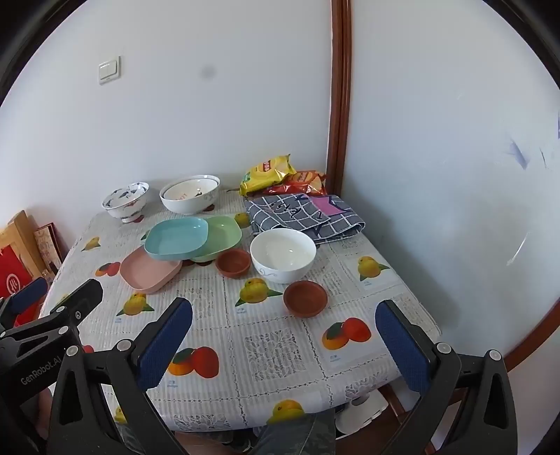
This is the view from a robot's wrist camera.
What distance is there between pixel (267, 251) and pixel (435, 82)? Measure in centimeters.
55.7 centimeters

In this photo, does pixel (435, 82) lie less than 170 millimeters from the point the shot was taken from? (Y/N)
N

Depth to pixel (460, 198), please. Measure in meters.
0.344 meters

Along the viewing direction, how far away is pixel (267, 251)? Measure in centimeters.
42.8 centimeters

